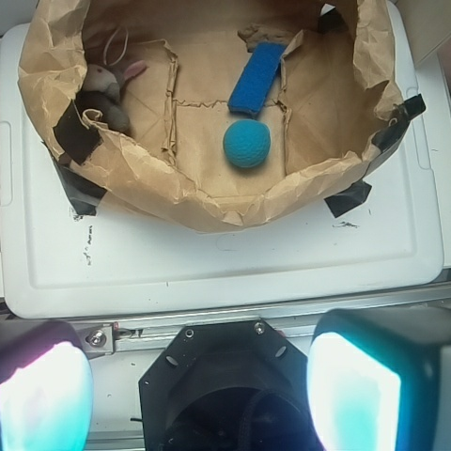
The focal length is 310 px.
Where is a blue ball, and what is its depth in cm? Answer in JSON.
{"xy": [246, 144], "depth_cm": 25.7}
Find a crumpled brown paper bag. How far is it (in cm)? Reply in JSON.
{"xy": [184, 193], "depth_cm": 16.2}
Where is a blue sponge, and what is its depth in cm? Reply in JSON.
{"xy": [257, 79], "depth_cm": 26.9}
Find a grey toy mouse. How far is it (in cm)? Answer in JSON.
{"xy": [105, 94], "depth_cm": 25.8}
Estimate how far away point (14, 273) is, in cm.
28.3
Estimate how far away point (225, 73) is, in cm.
29.1
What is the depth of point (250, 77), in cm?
27.0
